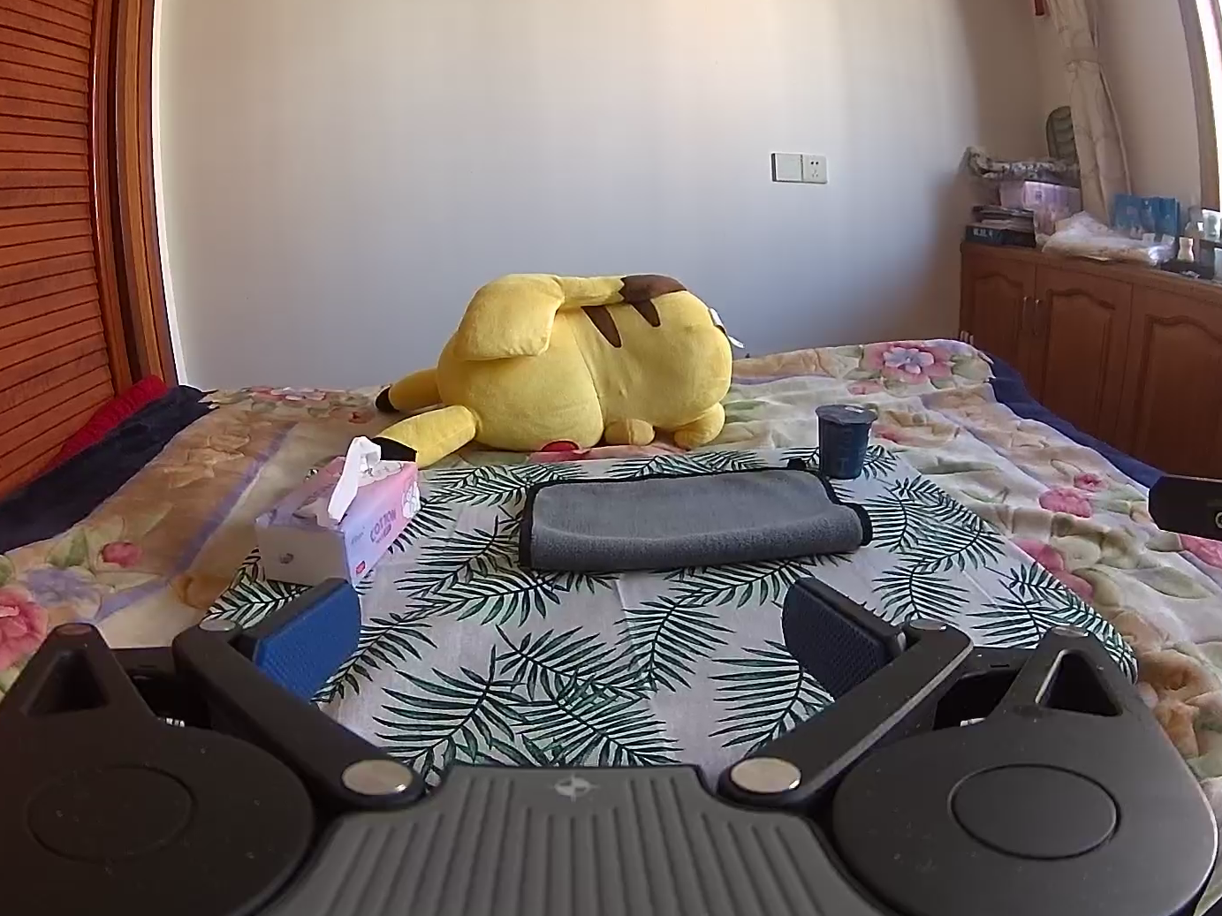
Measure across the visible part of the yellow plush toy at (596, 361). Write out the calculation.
Physical span ~ 44.8 cm
Endpoints: (413, 374), (730, 352)
Span in the image = sqrt((730 - 413)**2 + (374 - 352)**2) = 318 px
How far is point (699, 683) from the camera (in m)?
0.370
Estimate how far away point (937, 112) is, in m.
1.647
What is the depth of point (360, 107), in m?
1.589
